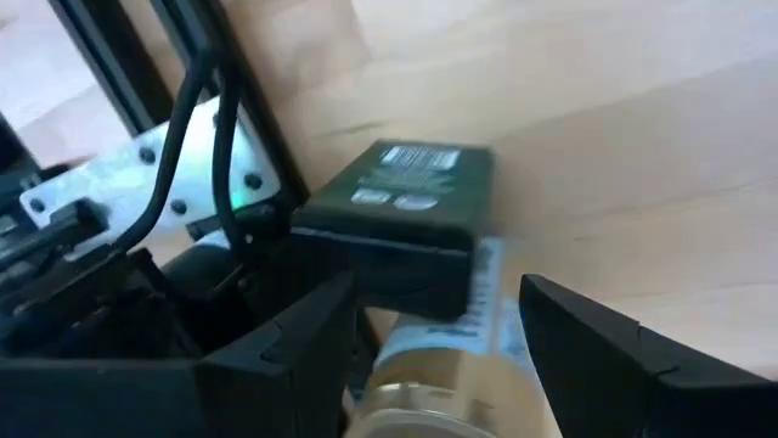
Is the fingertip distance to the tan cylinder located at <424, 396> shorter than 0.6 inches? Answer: no
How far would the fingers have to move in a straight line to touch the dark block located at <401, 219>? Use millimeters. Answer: 22 millimeters
